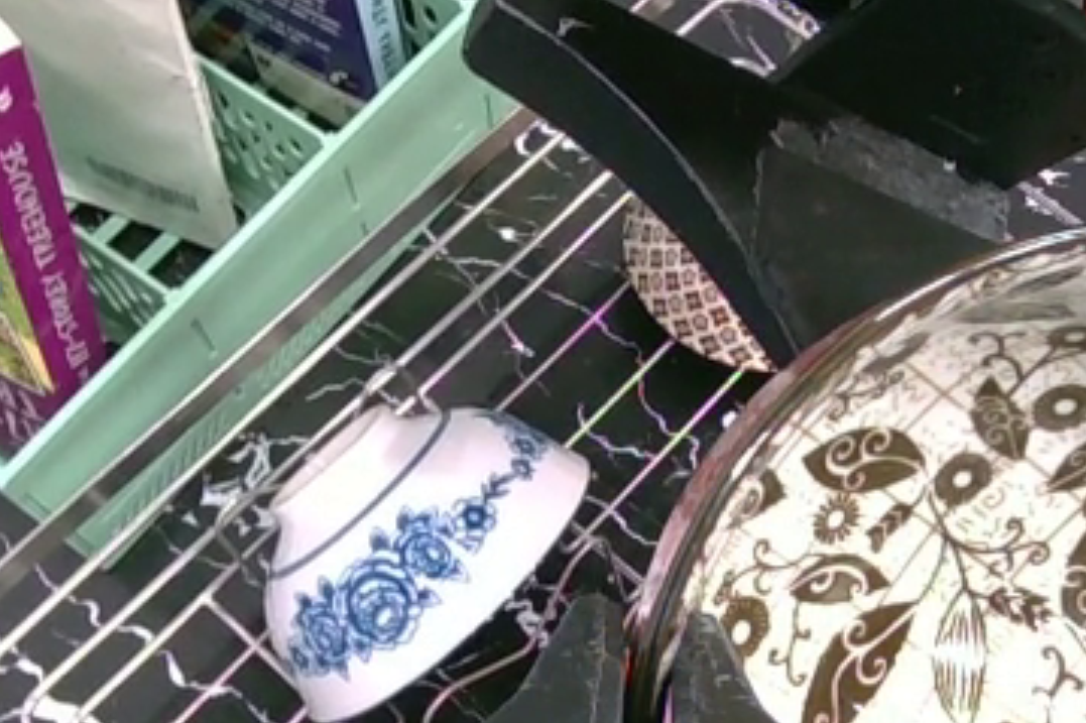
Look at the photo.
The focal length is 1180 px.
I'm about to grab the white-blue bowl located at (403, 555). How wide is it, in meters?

About 0.100 m, judging by the image.

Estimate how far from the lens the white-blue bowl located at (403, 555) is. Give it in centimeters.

32.9 cm or so.

